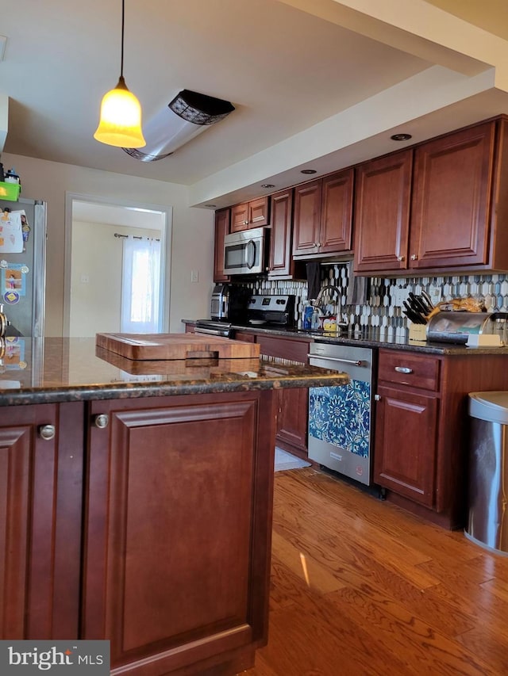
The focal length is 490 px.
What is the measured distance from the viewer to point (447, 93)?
7.32 feet

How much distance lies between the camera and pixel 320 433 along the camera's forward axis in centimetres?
307

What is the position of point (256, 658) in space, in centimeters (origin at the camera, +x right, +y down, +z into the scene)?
(1, 94, 142)

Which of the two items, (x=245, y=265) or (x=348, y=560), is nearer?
(x=348, y=560)

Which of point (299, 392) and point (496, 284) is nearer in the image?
point (496, 284)

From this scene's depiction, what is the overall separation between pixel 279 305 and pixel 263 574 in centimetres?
327

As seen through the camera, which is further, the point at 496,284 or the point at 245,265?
the point at 245,265

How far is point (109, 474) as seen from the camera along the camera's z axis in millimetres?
1100

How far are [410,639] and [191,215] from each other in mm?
4258

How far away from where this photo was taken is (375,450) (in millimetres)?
2656

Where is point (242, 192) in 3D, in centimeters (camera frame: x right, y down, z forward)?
(-10, -126, 418)

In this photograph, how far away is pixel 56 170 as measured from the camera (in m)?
4.33

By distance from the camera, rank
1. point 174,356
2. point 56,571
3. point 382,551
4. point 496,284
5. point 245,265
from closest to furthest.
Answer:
1. point 56,571
2. point 174,356
3. point 382,551
4. point 496,284
5. point 245,265

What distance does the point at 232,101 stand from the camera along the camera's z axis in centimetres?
284

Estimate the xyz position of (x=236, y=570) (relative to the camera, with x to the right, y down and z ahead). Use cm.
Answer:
(-5, 62, 129)

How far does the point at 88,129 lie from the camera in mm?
3432

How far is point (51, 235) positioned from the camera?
14.2 ft

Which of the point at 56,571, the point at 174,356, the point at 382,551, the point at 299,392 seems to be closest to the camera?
the point at 56,571

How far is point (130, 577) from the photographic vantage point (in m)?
1.14

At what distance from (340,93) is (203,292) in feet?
9.05

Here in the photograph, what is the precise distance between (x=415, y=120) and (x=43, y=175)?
129 inches

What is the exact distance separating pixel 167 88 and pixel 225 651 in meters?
2.70

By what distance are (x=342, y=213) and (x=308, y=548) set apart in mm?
2159
